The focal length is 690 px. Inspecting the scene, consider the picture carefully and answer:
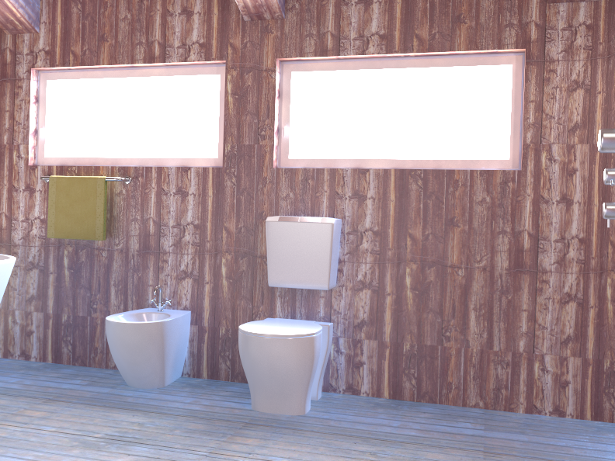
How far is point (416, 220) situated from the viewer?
3.46 metres

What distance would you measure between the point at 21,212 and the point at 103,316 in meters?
0.83

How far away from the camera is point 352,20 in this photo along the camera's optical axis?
3.54m

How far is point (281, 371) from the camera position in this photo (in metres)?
3.06

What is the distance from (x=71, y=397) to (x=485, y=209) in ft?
7.25

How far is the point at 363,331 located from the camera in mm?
3543

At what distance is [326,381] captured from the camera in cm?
360

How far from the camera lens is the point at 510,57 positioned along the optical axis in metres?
3.39

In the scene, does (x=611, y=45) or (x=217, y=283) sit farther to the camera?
(x=217, y=283)

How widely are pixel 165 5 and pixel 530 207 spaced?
2.24m

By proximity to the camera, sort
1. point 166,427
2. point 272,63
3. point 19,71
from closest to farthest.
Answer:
point 166,427 < point 272,63 < point 19,71

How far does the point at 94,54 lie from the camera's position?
13.0 feet

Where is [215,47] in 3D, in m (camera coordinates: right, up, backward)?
(-0.50, 1.00, -3.74)

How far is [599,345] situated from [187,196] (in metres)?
2.22

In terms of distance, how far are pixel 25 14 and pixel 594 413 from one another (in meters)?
3.70

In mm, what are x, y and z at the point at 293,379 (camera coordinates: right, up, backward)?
(-61, -669, -3090)

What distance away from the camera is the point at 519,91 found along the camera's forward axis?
133 inches

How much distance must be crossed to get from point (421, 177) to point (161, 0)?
69.4 inches

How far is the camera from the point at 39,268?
13.3 ft

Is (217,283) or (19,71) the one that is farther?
(19,71)

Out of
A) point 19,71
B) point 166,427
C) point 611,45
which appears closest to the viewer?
point 166,427

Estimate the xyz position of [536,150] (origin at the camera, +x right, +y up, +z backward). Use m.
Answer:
(1.09, 0.38, -3.31)
